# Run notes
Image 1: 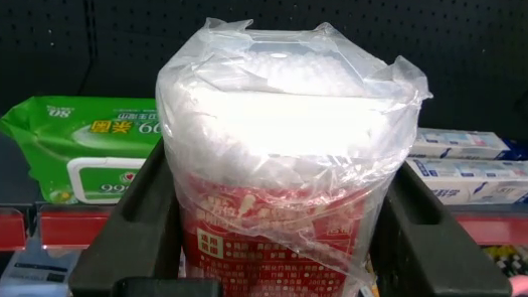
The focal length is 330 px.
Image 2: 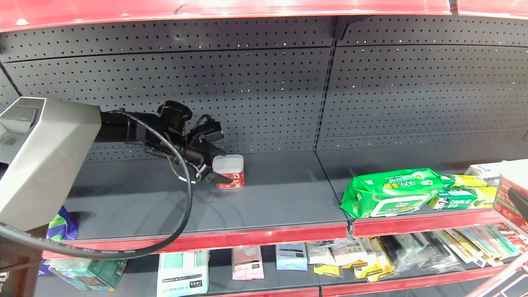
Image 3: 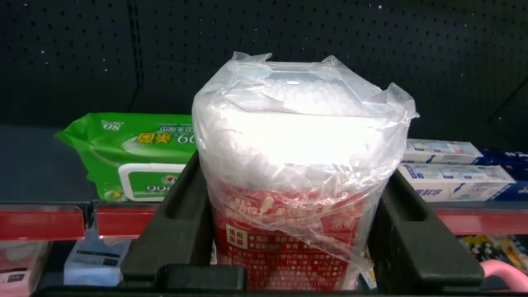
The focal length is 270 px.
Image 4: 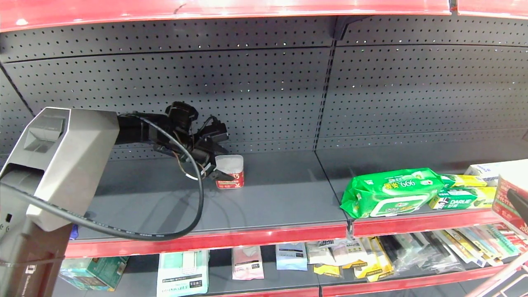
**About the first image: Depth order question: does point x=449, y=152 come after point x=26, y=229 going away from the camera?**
yes

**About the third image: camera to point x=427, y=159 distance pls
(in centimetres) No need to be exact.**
41 centimeters

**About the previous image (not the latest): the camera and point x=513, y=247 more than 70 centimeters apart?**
yes

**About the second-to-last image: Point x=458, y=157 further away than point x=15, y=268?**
no

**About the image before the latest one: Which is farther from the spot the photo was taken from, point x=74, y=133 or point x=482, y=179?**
point x=482, y=179

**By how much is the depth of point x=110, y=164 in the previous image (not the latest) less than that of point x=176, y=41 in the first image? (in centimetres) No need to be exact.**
28 centimeters

